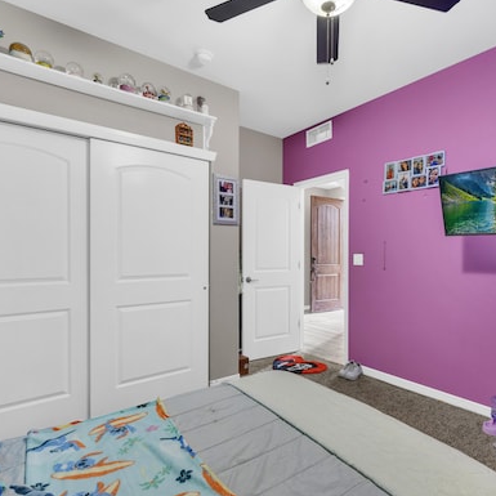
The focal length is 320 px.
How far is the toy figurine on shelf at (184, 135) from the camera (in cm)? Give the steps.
Endpoints: (184, 122), (184, 145)
Physical span ≈ 19.4 cm
Apparent span = 145 - 122 = 23 px
Distance from the camera = focal length * physical span / apparent span = 320 * 19.4 / 23 = 269.9 cm
